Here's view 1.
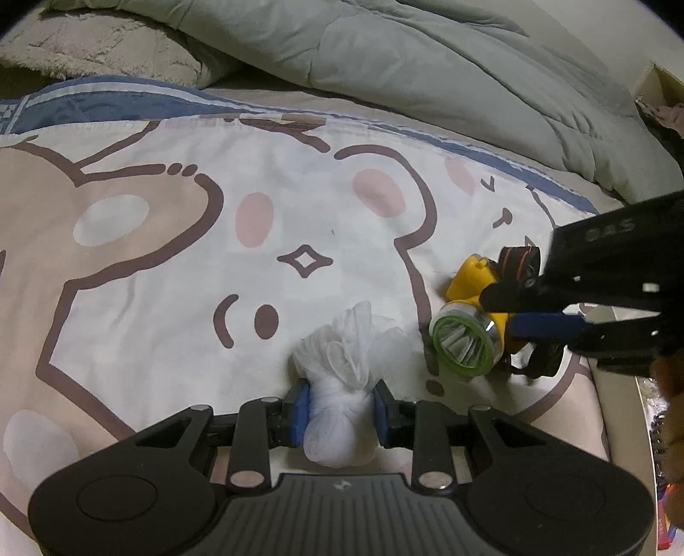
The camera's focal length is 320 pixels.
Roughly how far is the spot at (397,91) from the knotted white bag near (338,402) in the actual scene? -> approximately 44.2 centimetres
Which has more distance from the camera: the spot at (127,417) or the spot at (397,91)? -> the spot at (397,91)
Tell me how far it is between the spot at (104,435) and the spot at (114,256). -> approximately 11.7 centimetres
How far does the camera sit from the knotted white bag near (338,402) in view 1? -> approximately 13.1 centimetres
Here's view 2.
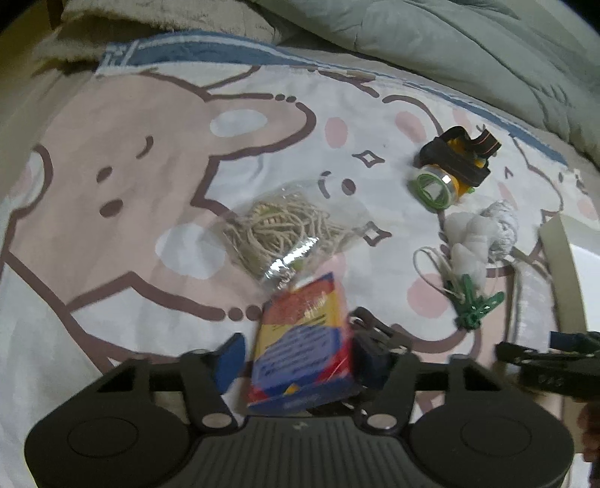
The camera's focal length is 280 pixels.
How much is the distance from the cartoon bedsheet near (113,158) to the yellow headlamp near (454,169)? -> approximately 35.6 centimetres
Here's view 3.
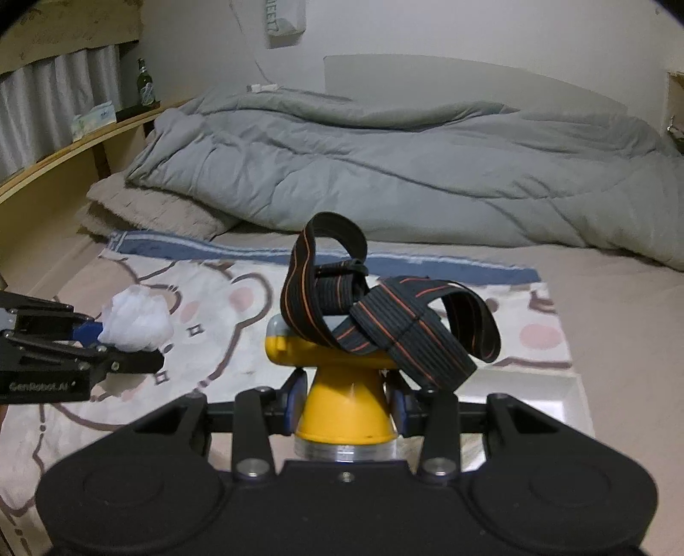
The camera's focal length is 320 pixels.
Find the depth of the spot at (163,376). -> approximately 39.4 centimetres
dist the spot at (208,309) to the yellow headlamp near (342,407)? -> approximately 45.1 centimetres
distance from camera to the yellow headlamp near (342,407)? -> approximately 11.2 centimetres
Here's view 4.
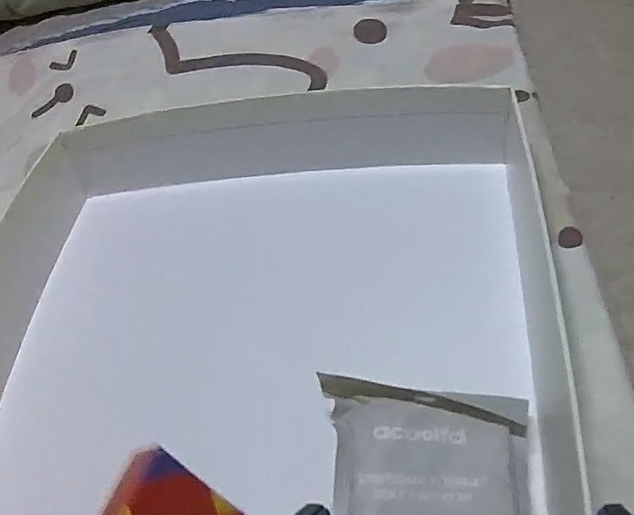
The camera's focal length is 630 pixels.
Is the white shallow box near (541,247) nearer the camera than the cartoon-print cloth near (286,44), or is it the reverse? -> the white shallow box
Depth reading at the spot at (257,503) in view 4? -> approximately 23.2 centimetres
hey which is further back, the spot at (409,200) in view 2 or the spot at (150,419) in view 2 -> the spot at (409,200) in view 2
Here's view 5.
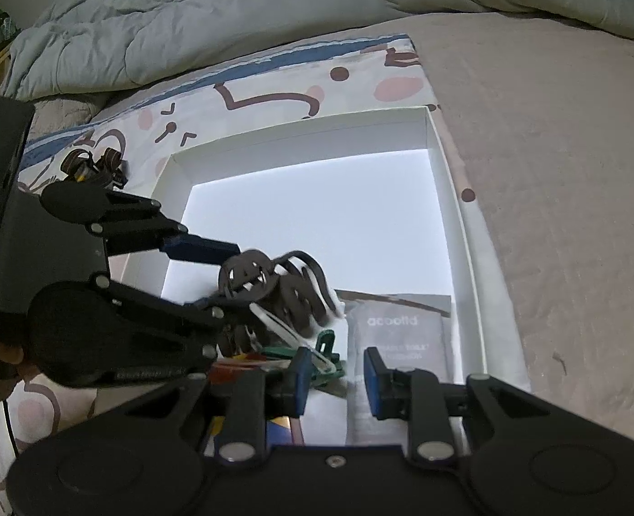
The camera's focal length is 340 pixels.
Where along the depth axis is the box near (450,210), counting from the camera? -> approximately 23.3 centimetres
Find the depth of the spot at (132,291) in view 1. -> approximately 16.9 centimetres
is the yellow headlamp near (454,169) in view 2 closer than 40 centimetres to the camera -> yep
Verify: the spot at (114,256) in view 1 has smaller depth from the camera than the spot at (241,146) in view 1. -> yep
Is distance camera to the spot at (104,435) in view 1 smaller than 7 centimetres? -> nope
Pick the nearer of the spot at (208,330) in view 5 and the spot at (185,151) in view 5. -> the spot at (208,330) in view 5
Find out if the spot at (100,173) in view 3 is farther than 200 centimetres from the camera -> nope
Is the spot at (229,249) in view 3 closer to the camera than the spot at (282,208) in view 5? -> nope
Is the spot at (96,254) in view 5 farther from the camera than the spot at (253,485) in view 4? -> nope
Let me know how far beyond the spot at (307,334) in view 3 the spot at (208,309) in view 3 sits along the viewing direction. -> approximately 38.5 centimetres
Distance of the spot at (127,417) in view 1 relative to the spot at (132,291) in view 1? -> approximately 7.9 centimetres
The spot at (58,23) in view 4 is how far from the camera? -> approximately 66.7 centimetres
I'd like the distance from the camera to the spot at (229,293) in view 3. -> approximately 51.1 centimetres
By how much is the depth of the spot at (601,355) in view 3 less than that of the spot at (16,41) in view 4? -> 28.9 centimetres
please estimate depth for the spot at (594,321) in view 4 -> approximately 23.8 centimetres
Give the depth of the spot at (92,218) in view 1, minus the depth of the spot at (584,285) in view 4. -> -7.6 centimetres
